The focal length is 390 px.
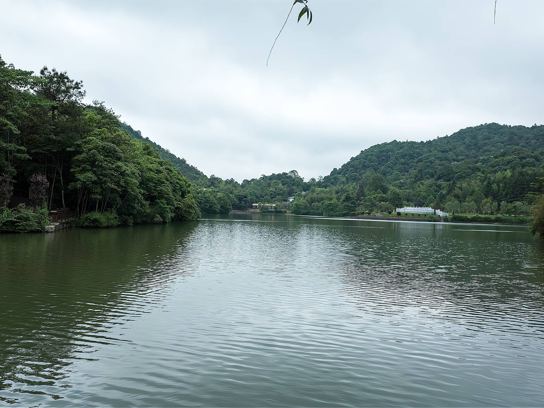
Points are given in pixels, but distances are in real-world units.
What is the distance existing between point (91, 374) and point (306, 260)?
1645 centimetres

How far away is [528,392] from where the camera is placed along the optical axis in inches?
247

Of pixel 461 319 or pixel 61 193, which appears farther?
pixel 61 193

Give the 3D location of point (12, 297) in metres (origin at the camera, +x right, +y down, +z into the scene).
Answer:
(-7.39, 2.68, 11.15)

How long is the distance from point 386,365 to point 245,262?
1388cm

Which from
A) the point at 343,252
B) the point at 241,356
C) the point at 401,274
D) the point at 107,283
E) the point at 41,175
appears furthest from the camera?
the point at 41,175

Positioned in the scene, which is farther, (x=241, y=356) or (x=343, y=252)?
(x=343, y=252)

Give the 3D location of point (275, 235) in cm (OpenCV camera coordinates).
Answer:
(39, 338, 4125)

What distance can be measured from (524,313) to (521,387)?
20.1 feet

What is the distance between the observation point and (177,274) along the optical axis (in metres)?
16.2

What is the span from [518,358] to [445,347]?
53.1 inches

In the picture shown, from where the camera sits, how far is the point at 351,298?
12.9 m

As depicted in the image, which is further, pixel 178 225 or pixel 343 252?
pixel 178 225

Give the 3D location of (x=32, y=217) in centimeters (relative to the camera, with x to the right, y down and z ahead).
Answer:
(-1934, 112, 3165)

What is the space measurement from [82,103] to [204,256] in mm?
30066

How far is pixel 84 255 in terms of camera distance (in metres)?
20.4

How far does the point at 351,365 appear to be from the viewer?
7141 mm

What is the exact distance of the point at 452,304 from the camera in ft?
41.0

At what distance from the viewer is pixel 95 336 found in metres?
8.29

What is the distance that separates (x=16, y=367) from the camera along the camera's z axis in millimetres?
6540

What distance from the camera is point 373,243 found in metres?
34.2

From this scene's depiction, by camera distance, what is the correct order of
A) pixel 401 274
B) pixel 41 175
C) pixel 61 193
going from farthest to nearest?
1. pixel 61 193
2. pixel 41 175
3. pixel 401 274

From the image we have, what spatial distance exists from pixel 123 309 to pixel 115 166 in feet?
109
